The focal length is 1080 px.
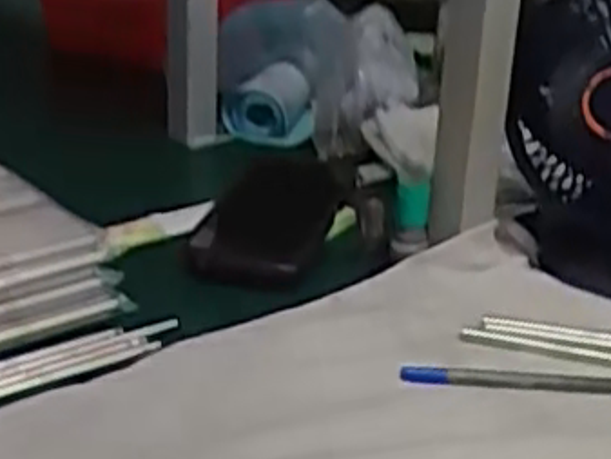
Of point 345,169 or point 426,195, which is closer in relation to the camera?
point 426,195

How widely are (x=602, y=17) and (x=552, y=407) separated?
246 mm

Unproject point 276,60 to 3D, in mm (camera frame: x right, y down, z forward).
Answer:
(-28, -163, 1064)

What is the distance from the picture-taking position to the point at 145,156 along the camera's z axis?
0.872 meters

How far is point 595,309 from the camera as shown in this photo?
65.7 cm

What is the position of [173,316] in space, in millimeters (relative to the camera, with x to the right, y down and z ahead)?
(-77, 51, 625)

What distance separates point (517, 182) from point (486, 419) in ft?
0.920

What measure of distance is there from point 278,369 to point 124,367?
3.31 inches

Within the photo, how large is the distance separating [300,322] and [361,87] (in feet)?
1.069

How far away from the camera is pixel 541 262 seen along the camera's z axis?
0.721 meters

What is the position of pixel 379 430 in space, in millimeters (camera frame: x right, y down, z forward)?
(37, 99, 527)

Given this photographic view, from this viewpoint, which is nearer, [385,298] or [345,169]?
[385,298]

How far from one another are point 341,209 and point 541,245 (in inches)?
5.67

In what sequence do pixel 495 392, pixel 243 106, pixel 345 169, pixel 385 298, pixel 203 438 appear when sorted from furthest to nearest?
pixel 243 106 → pixel 345 169 → pixel 385 298 → pixel 495 392 → pixel 203 438

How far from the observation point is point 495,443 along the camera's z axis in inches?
20.83

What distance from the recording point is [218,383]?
1.870ft

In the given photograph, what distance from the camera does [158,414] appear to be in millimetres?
538

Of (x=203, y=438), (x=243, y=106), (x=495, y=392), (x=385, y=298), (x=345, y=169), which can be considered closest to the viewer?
(x=203, y=438)

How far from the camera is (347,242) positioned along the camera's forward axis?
728 millimetres

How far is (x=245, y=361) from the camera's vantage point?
595 millimetres

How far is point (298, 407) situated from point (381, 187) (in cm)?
30.6

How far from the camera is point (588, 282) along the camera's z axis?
2.241 feet
